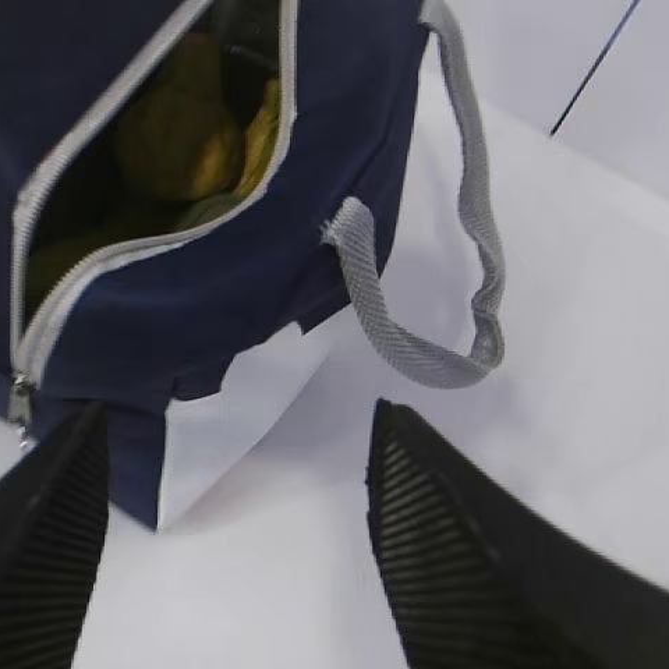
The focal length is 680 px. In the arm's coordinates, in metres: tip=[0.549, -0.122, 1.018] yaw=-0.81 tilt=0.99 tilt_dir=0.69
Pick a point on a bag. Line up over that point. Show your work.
Bag: at (215, 300)
Spot straight below the gripper: (171, 627)
Gap right in the image ≈ 0.001 m
Gap up in the image ≈ 0.063 m
Image right, in the arm's axes = (cos(yaw), sin(yaw)) = (cos(-0.81), sin(-0.81)) = (0.689, -0.724)
Image up, in the arm's axes = (-sin(yaw), cos(yaw)) = (0.724, 0.689)
Move = gap right × image right + gap up × image up = 0.001 × (0.689, -0.724) + 0.063 × (0.724, 0.689) = (0.046, 0.043) m
New position = tip + move = (0.549, -0.122) + (0.046, 0.043) = (0.595, -0.079) m
Distance to move = √(0.046² + 0.043²) = 0.063 m
Lined up to begin with (within 0.02 m)? 0.063 ≥ 0.02, so no
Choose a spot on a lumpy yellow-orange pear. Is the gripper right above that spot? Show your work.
Lumpy yellow-orange pear: at (177, 133)
Spot straight below the gripper: (171, 627)
Gap right in the image ≈ -0.009 m
Gap up in the image ≈ 0.238 m
Image right, in the arm's axes = (cos(yaw), sin(yaw)) = (cos(-0.81), sin(-0.81)) = (0.689, -0.724)
Image up, in the arm's axes = (-sin(yaw), cos(yaw)) = (0.724, 0.689)
Move = gap right × image right + gap up × image up = -0.009 × (0.689, -0.724) + 0.238 × (0.724, 0.689) = (0.166, 0.170) m
New position = tip + move = (0.549, -0.122) + (0.166, 0.170) = (0.715, 0.048) m
Distance to move = √(0.166² + 0.170²) = 0.238 m
Lined up (within 0.02 m)? 0.238 ≥ 0.02, so no
